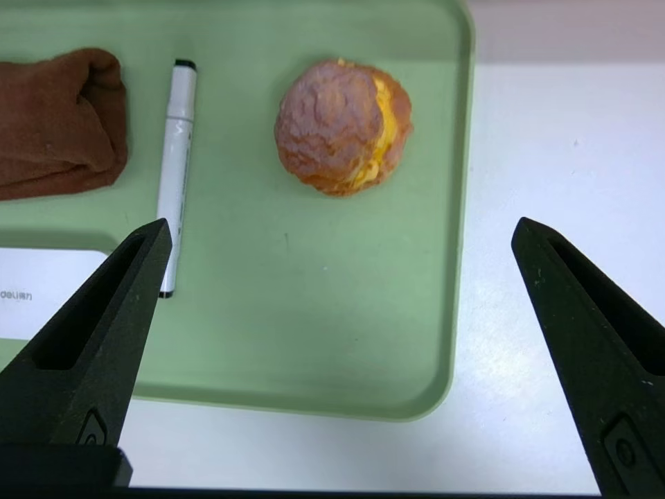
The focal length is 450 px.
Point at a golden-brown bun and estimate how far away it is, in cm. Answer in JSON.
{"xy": [343, 126], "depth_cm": 22.4}
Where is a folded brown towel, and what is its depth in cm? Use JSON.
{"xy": [7, 124], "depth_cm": 24.0}
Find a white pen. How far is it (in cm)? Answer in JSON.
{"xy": [177, 159], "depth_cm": 28.3}
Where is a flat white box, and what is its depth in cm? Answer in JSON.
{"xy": [13, 290], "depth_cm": 28.6}
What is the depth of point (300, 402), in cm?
30.1
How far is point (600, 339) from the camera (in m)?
0.080
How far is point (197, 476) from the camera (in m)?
0.318
